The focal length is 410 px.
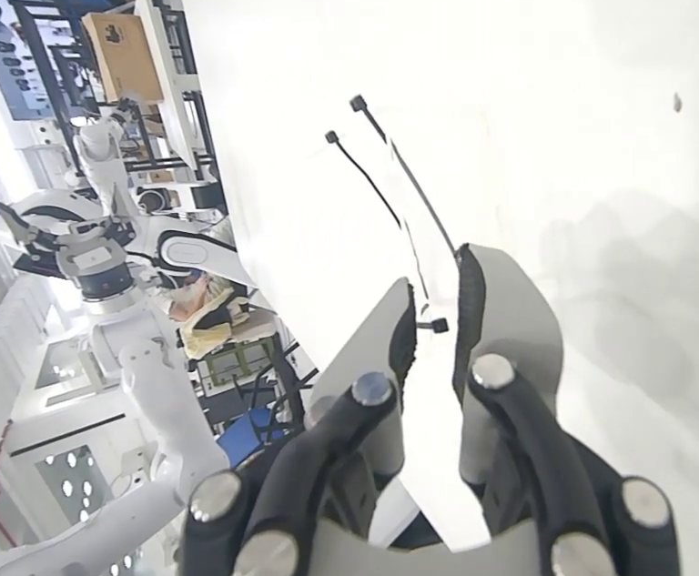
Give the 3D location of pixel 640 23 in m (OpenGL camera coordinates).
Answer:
(0.069, 0.065, -0.081)

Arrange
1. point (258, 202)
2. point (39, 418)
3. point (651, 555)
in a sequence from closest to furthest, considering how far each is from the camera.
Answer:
point (651, 555)
point (258, 202)
point (39, 418)

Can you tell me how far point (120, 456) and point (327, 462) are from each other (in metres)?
5.591

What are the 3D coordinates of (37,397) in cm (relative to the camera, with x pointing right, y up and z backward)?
(-287.8, -105.6, -502.2)

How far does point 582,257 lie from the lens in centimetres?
11.4

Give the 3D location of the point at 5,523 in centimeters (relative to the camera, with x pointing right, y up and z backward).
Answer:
(-295.7, -213.6, -476.1)

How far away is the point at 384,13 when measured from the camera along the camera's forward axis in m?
0.189

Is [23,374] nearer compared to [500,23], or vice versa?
[500,23]

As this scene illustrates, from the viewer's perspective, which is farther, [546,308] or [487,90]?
[487,90]

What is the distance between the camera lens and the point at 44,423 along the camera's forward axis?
480.6cm

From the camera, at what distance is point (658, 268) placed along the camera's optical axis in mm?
90

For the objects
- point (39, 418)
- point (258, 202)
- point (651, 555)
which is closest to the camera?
point (651, 555)

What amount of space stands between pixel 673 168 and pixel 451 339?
0.143m

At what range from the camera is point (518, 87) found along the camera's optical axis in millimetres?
123

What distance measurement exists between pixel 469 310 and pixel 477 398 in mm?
29

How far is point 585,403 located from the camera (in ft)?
0.419

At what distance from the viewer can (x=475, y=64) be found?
0.140 metres

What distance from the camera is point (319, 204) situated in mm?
375

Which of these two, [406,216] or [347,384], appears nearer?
[347,384]

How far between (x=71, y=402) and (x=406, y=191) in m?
5.443

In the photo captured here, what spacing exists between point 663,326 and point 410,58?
6.11 inches

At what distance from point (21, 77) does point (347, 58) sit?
17.647 ft

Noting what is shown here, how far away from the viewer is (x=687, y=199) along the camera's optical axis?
7.9 cm
